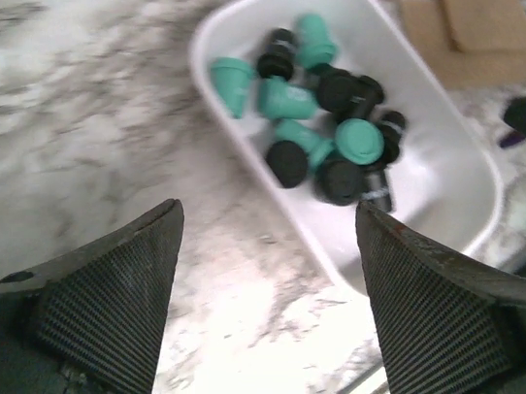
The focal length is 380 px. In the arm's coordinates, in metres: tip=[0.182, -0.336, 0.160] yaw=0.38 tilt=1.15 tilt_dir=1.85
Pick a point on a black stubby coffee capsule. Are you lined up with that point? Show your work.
Black stubby coffee capsule: pixel (276, 61)
Going straight down, the gripper lands at: (218, 236)
Offset right in the picture ≈ 0.038 m
Offset up in the picture ≈ 0.136 m
Picture right, in the arm's axes = (cos(yaw), sin(yaw)) = (cos(0.38), sin(0.38)) = (0.929, 0.371)
Picture up, in the arm's axes = (-sin(yaw), cos(yaw)) = (-0.371, 0.929)
Move = offset right * picture right + offset up * picture up = 0.038 * (0.929, 0.371) + 0.136 * (-0.371, 0.929) = (-0.015, 0.140) m
Target = tip + move = (0.182, -0.336) + (-0.015, 0.140) = (0.167, -0.196) m
Length of the move = sqrt((-0.015)^2 + 0.140^2) = 0.141 m
Lined up (within 0.02 m)? 0.141 >= 0.02, so no
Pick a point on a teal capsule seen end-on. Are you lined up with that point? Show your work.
Teal capsule seen end-on: pixel (316, 49)
Going straight down, the gripper lands at: (218, 236)
Offset right in the picture ≈ 0.073 m
Offset up in the picture ≈ 0.154 m
Picture right, in the arm's axes = (cos(yaw), sin(yaw)) = (cos(0.38), sin(0.38)) = (0.929, 0.371)
Picture up, in the arm's axes = (-sin(yaw), cos(yaw)) = (-0.371, 0.929)
Move = offset right * picture right + offset up * picture up = 0.073 * (0.929, 0.371) + 0.154 * (-0.371, 0.929) = (0.011, 0.170) m
Target = tip + move = (0.182, -0.336) + (0.011, 0.170) = (0.193, -0.166) m
Length of the move = sqrt(0.011^2 + 0.170^2) = 0.170 m
Lined up (within 0.02 m)? 0.170 >= 0.02, so no
